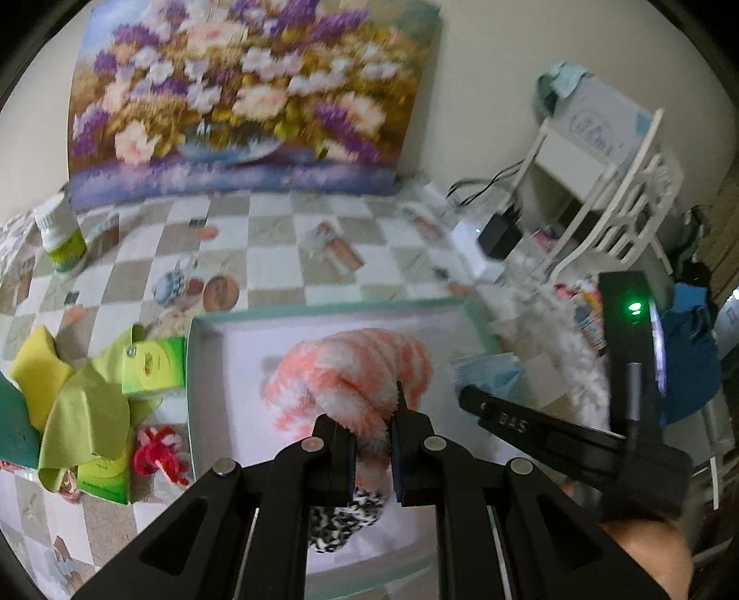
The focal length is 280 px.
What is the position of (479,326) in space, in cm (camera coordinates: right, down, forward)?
(12.9, 1.1, 31.0)

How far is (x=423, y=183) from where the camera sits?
0.543m

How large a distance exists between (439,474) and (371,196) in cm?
47.5

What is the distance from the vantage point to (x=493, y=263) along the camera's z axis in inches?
15.66

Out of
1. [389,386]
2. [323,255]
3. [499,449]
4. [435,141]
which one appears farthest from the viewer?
[435,141]

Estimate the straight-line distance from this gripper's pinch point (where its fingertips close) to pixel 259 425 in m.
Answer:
0.123

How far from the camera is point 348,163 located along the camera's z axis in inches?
16.37

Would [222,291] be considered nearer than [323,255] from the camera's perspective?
Yes

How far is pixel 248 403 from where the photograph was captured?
21.0 cm

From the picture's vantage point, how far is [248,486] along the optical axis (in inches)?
2.45

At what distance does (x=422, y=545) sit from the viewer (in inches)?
6.75

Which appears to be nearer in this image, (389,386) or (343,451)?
(343,451)

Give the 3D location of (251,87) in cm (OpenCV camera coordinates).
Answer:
(-16.8, -33.0, 28.1)

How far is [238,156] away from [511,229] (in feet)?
1.369

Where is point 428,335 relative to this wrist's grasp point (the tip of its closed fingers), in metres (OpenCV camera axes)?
(0.067, -0.014, 0.176)

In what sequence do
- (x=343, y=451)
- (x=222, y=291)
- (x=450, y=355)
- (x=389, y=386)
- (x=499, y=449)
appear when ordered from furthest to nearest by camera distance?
(x=450, y=355) → (x=222, y=291) → (x=499, y=449) → (x=389, y=386) → (x=343, y=451)

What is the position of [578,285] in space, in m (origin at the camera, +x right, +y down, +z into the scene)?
(0.478, -0.071, 0.510)

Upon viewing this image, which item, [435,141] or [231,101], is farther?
[435,141]

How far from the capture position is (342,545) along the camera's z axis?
0.147m

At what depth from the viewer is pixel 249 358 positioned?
0.233m

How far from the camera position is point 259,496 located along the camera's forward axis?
0.061m

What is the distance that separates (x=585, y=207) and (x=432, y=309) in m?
0.456

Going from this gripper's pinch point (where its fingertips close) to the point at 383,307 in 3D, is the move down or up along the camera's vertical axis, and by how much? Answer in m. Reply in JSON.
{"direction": "up", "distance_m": 0.044}

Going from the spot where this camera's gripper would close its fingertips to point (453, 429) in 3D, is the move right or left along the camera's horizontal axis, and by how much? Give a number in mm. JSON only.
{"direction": "right", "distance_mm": 81}

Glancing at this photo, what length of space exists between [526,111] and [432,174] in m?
0.298

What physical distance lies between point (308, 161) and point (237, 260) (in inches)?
8.31

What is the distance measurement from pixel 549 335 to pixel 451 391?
0.788 ft
